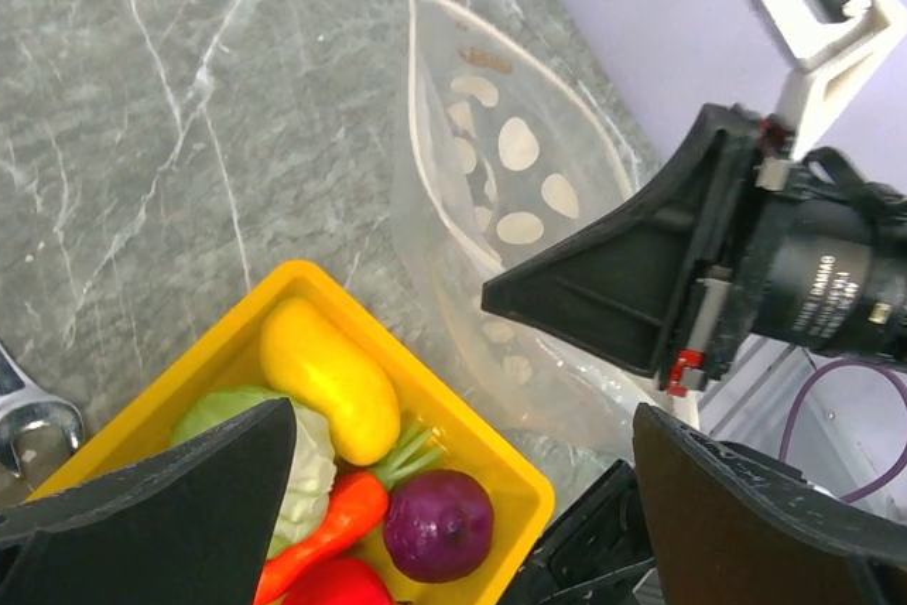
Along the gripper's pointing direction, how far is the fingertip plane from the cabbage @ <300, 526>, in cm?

5.4 centimetres

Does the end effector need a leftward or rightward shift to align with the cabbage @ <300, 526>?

Left

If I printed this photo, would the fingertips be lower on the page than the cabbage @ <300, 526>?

No

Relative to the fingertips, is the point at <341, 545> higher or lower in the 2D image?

Lower

